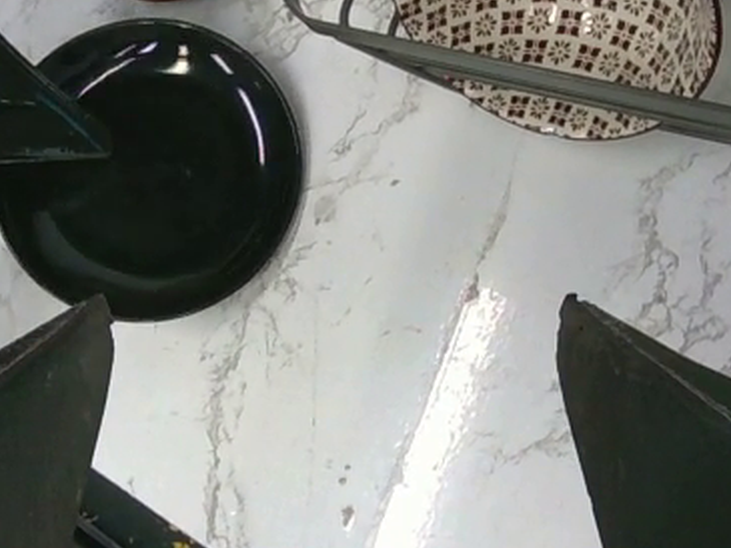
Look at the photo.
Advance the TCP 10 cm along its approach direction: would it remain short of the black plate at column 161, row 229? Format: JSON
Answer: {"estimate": true}
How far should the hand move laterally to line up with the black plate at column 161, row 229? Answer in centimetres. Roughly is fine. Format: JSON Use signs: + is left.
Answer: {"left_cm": 9}
